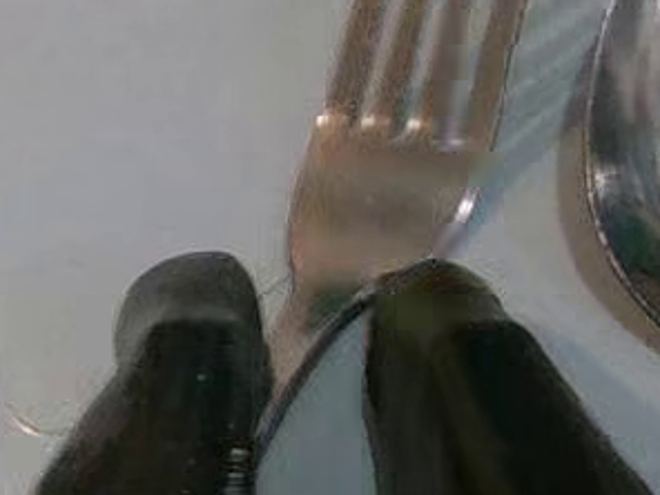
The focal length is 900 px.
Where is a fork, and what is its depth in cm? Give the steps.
Location: (389, 179)
Opposite edges: (334, 80), (495, 126)
Size in pixels = √((495 − 334)² + (126 − 80)²) = 167 px
Real size ≈ 2.3 cm
Distance from the camera = focal length × real size ÷ size in pixels = 900 × 2.3 ÷ 167 = 12.4 cm
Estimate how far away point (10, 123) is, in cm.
14.9
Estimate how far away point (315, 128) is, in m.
0.122
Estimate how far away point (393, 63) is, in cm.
12.1
